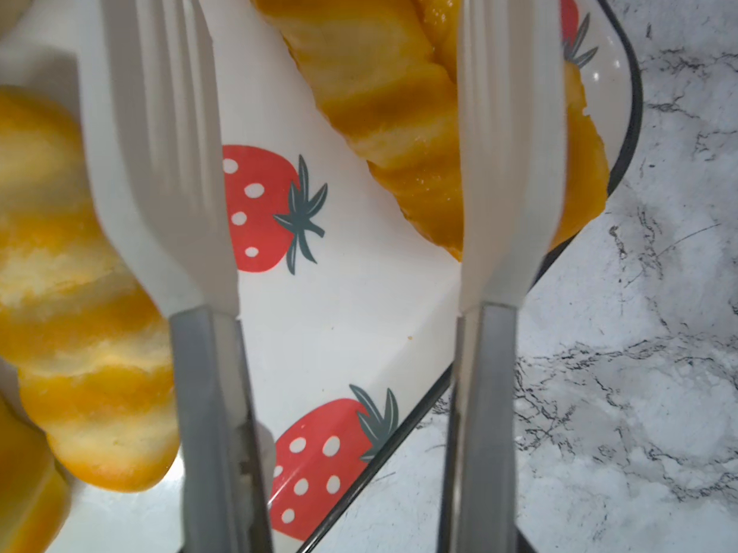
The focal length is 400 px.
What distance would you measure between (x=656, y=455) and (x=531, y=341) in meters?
0.124

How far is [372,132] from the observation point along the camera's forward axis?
0.437ft

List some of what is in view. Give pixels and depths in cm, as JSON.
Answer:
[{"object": "strawberry tray", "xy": [350, 314], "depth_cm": 17.7}]

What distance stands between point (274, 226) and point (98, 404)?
8.3 centimetres

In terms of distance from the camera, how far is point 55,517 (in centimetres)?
14.5

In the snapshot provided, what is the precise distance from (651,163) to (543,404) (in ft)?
0.428

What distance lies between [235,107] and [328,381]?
0.113 m

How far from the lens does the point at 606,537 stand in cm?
25.2

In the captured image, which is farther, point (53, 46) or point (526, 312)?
point (526, 312)

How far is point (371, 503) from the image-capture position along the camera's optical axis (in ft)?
0.664

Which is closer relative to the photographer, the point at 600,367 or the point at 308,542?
the point at 308,542

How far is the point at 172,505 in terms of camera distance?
172mm

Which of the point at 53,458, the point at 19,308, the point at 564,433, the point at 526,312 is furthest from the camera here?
the point at 564,433

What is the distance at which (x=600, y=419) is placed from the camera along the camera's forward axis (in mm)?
232

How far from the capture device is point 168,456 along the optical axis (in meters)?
0.144

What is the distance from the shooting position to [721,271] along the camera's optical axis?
0.235 meters

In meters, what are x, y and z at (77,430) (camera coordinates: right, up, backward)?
(-0.094, -0.047, -0.127)

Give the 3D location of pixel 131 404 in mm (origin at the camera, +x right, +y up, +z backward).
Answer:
(-78, -39, -130)
